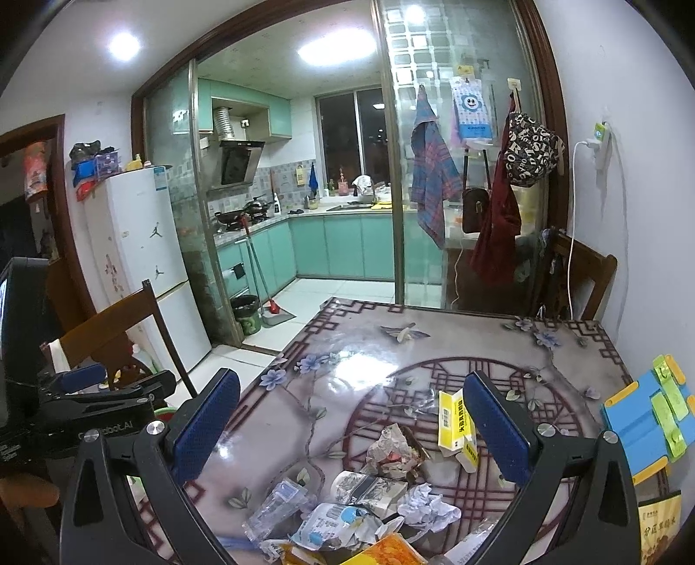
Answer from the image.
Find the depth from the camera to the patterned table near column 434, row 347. about 595 mm
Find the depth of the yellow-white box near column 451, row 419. about 375 mm
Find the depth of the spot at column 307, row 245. about 2995 mm
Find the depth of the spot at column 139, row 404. about 103 mm
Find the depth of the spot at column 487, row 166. about 911 mm
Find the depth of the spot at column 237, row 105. about 2130 mm
